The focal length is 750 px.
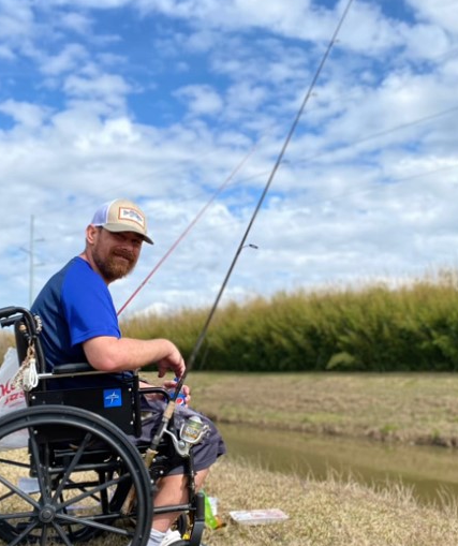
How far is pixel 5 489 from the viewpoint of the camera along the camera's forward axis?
4695 mm

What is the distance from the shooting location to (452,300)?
14.9m

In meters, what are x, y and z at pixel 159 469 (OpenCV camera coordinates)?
(-0.28, 0.79, 3.04)

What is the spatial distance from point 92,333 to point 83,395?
0.25 metres

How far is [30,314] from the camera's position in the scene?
280 cm

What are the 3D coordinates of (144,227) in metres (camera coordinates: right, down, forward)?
(-0.35, -0.18, 3.07)

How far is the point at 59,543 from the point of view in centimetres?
353

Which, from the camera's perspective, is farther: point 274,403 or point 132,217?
point 274,403

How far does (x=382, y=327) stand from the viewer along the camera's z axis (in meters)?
15.9

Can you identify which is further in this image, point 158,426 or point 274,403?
point 274,403

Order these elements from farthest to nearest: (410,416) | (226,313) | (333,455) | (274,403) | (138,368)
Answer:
(226,313) > (274,403) > (410,416) > (333,455) > (138,368)

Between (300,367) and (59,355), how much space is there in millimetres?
15552

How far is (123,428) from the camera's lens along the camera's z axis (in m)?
2.89

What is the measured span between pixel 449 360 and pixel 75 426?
1312 cm

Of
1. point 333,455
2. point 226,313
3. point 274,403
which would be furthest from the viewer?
point 226,313

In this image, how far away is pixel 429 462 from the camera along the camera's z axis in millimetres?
8439

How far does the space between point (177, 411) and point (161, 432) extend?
0.56 ft

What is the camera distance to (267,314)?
63.3 feet

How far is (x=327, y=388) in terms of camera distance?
47.2 ft

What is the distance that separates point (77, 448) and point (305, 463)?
5771mm

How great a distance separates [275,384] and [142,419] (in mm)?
13126

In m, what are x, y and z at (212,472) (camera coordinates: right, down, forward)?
(-0.12, 1.51, 5.67)

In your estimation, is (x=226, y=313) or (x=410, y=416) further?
(x=226, y=313)
